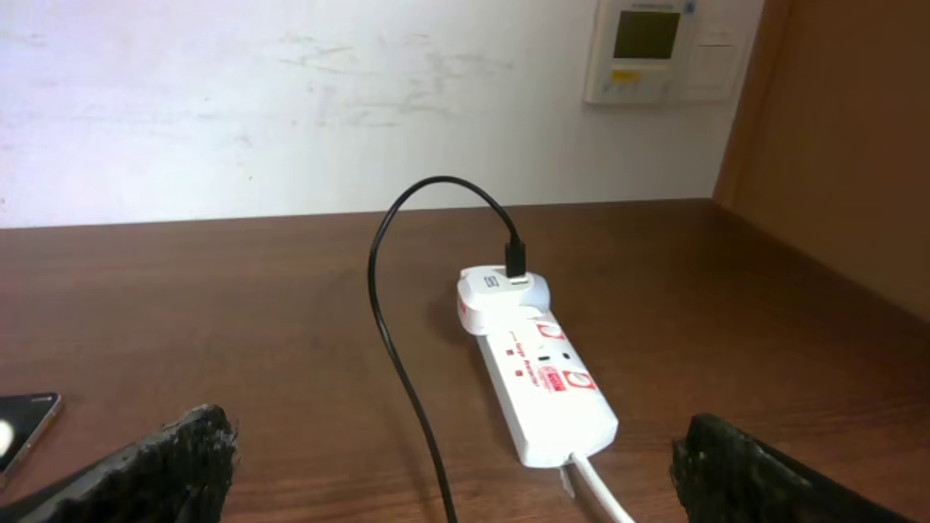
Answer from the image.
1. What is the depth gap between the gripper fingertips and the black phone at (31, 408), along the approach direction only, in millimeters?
167 millimeters
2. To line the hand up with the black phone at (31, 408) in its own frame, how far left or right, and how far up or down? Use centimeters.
left by 28.5 centimeters, down by 14.7 centimeters
